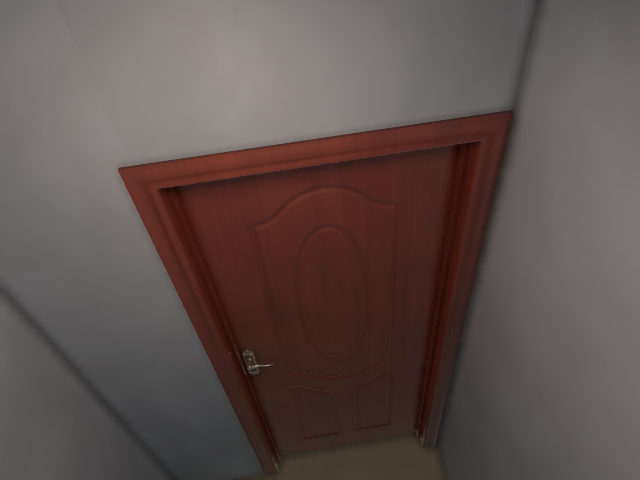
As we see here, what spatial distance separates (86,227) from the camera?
116.4 centimetres

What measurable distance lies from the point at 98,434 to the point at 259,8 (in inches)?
65.09

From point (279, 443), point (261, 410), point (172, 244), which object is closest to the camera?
point (172, 244)

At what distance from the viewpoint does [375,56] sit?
3.152 feet

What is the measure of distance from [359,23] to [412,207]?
62.9 cm

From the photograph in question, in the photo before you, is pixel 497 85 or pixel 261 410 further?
pixel 261 410

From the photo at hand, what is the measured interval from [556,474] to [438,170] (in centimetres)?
91.4

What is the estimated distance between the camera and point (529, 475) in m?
1.340

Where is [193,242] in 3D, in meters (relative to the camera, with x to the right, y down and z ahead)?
(-0.393, 0.008, 1.321)

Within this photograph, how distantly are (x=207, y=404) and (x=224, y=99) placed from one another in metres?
1.405

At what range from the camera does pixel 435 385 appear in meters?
2.016

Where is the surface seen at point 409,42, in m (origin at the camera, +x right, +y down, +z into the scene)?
(0.200, -0.441, 0.950)

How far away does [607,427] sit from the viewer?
3.032 feet

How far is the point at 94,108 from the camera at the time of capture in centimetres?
95.4

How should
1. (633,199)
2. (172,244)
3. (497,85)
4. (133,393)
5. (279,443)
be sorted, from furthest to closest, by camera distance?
(279,443)
(133,393)
(172,244)
(497,85)
(633,199)

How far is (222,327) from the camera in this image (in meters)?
1.603

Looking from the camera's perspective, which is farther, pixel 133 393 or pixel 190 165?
pixel 133 393

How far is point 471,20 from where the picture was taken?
0.937 meters

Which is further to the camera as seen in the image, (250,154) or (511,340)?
(511,340)

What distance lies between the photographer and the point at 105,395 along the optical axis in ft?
5.643

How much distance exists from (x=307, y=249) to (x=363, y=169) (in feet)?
1.143

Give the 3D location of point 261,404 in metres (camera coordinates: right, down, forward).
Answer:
(-0.288, 0.811, 2.099)

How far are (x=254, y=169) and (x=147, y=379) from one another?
1.070 metres
